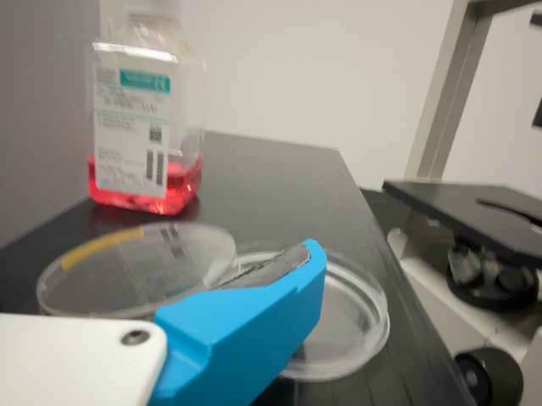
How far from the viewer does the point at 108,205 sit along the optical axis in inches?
11.57

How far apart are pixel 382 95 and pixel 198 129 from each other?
0.816 metres

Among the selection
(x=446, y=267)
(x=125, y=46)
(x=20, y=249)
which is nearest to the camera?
(x=20, y=249)

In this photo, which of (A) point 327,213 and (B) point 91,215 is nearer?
(B) point 91,215

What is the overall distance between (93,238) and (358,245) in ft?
0.615

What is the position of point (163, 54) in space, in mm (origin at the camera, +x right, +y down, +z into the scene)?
(-74, -102, 255)

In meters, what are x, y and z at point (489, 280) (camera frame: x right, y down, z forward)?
(0.197, 0.071, 0.337)

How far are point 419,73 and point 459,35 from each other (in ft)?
2.086

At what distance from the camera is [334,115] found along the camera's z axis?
1027 mm

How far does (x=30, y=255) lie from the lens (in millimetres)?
212

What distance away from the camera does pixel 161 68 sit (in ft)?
0.838

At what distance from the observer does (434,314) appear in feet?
1.186

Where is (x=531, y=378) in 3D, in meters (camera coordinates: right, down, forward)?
(0.191, 0.130, 0.274)

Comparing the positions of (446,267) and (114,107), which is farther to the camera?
(446,267)

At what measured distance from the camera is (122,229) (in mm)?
257

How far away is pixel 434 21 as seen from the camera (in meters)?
0.936

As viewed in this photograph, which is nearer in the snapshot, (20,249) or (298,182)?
(20,249)

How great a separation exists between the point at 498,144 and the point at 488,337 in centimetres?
88.8

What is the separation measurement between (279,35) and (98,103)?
0.811m

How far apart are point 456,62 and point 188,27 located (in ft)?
2.570

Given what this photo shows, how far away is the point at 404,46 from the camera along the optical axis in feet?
3.149

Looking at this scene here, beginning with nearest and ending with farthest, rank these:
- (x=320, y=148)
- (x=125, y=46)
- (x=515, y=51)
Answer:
(x=125, y=46) < (x=320, y=148) < (x=515, y=51)

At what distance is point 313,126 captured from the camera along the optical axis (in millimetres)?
1041
